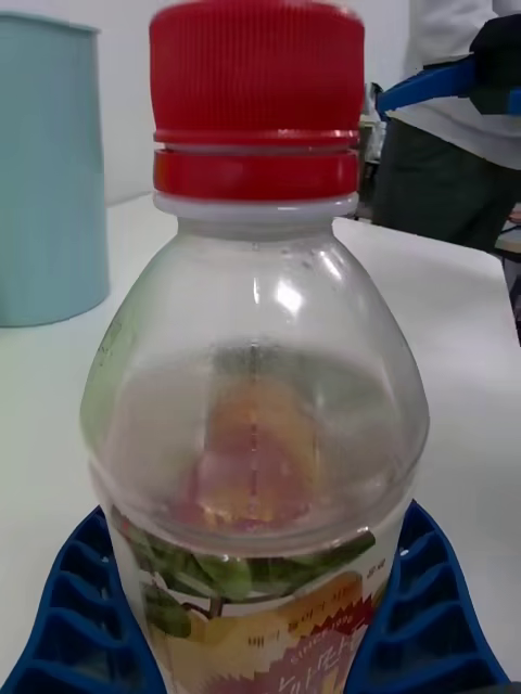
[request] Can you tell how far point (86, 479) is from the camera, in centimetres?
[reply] 25 cm
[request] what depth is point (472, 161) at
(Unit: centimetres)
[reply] 86 cm
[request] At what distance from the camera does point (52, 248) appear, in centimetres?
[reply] 35 cm
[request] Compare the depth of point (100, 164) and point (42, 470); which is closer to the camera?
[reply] point (42, 470)
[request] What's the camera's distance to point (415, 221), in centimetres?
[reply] 95 cm
